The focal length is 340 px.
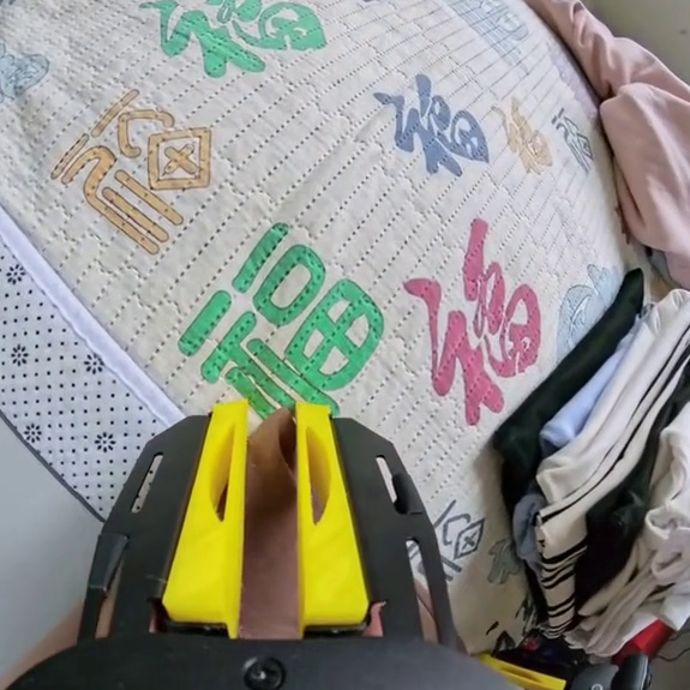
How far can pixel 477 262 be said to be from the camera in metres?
0.262

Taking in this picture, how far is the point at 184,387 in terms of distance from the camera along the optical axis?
0.603 feet

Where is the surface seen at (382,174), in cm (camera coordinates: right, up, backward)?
(3.0, 11.9, -22.8)

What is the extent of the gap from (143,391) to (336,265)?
5.62 inches

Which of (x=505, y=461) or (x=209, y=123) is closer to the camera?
(x=209, y=123)

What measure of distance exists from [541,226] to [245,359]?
291 mm

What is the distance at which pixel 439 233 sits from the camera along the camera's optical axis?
0.816 feet

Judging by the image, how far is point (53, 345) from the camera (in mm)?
150

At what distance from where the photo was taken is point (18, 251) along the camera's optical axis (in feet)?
0.460

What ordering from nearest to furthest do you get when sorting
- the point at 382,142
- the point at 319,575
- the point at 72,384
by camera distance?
the point at 319,575 → the point at 72,384 → the point at 382,142

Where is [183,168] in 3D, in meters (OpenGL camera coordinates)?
(-0.091, 0.113, -0.180)

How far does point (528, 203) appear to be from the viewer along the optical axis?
0.286 m

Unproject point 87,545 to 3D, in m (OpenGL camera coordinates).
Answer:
(-0.169, -0.127, -0.151)

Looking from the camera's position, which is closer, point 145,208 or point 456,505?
point 145,208

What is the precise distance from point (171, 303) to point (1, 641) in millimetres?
340

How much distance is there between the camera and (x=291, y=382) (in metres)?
0.209

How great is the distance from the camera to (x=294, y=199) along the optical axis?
8.13 inches

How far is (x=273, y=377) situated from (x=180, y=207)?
0.119 metres

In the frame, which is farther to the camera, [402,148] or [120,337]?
[402,148]

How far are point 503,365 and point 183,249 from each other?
0.256m

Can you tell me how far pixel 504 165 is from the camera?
275 millimetres

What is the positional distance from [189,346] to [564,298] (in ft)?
1.106

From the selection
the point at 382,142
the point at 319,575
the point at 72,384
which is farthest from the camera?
the point at 382,142
